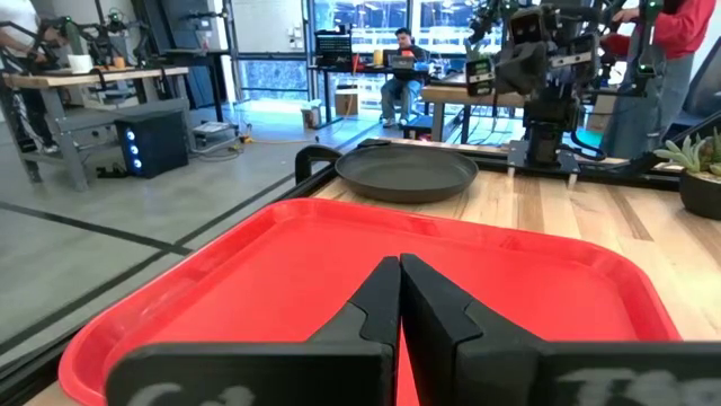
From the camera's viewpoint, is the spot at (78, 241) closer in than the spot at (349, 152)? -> No
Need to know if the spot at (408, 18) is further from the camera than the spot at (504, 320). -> Yes
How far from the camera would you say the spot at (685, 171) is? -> 0.53 metres
